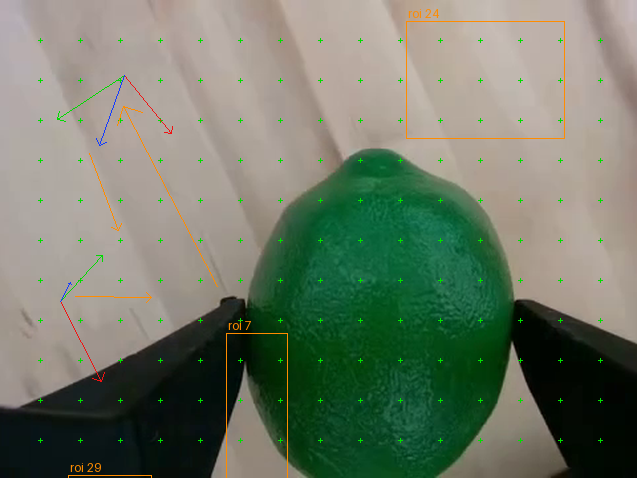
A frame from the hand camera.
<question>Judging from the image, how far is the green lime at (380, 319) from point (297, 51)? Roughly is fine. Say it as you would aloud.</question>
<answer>One hundred forty millimetres.</answer>
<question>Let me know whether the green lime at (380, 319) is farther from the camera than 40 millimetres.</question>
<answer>Yes.</answer>
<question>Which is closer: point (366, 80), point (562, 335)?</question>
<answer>Point (562, 335).</answer>
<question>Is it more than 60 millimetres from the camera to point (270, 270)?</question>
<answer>Yes.</answer>
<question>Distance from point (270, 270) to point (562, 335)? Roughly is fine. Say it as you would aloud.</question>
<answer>Sixty-three millimetres.</answer>
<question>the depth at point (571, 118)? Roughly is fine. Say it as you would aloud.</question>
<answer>One hundred eighty-eight millimetres.</answer>
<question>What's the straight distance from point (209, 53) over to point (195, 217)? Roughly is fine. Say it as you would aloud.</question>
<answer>Sixty-nine millimetres.</answer>
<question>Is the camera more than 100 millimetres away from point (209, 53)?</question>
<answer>Yes.</answer>
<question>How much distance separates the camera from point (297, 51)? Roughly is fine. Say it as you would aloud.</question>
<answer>One hundred eighty-five millimetres.</answer>
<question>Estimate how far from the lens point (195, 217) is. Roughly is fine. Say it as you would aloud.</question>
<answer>One hundred eighty-four millimetres.</answer>
